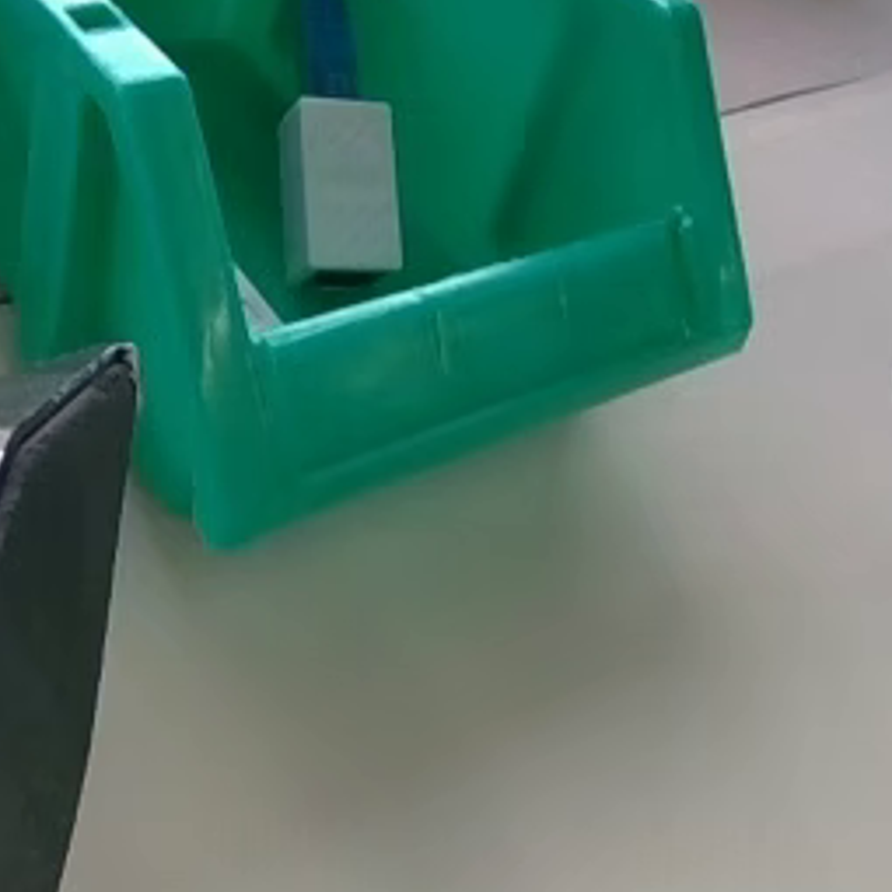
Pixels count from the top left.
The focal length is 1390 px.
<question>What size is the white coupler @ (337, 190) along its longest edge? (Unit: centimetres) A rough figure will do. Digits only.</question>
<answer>4</answer>
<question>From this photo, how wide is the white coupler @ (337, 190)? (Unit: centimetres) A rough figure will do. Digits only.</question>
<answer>2</answer>
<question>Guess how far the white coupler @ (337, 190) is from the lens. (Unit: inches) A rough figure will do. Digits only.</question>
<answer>11</answer>
